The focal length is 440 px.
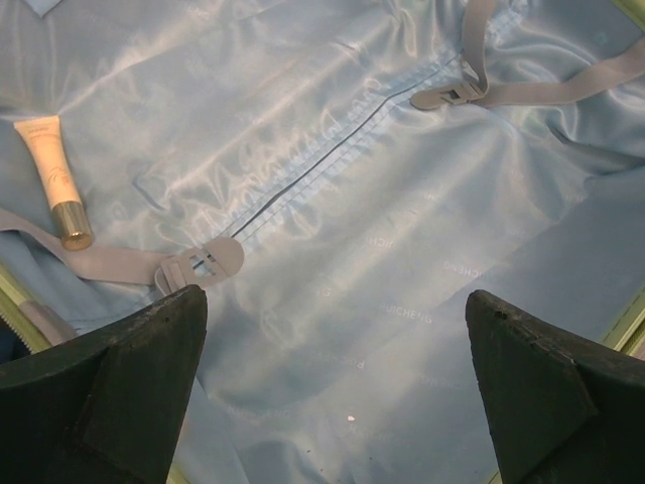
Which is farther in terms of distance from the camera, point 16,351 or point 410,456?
point 410,456

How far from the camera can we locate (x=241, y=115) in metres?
0.347

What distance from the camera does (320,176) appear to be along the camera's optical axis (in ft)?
1.157

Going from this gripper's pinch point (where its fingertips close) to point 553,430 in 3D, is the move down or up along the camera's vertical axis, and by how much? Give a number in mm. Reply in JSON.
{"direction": "down", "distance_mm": 19}

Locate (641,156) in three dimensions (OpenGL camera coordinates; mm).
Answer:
(258, 69, -337)

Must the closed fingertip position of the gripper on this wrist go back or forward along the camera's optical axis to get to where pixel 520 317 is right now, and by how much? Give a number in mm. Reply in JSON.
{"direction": "back", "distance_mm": 40}

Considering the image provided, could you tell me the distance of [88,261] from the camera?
0.967 feet

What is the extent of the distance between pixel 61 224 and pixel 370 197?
0.217 m

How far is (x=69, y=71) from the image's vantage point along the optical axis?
0.335m

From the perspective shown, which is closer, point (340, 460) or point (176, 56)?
point (340, 460)

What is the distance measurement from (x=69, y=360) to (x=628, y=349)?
10.12 inches

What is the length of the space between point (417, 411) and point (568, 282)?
15.2 centimetres

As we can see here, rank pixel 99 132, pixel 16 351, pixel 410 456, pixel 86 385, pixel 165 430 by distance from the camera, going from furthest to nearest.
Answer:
1. pixel 99 132
2. pixel 410 456
3. pixel 16 351
4. pixel 165 430
5. pixel 86 385

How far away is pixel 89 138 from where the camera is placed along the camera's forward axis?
0.343 metres

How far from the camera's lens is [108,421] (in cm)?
8.7

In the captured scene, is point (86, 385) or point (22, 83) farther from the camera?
point (22, 83)

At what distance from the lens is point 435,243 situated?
341 mm

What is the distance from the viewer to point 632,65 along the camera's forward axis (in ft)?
1.018

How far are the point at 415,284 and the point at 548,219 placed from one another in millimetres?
135

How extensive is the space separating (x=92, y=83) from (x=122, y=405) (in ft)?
1.086

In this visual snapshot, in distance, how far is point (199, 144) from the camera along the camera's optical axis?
339 millimetres

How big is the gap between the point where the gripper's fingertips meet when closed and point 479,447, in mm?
160

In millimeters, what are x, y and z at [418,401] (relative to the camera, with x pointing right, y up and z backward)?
(72, -118, -319)

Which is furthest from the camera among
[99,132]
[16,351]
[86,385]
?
[99,132]

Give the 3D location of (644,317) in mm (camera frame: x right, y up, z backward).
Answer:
(182, -42, -236)

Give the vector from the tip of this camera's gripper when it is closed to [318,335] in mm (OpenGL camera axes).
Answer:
(-7, -48, -162)
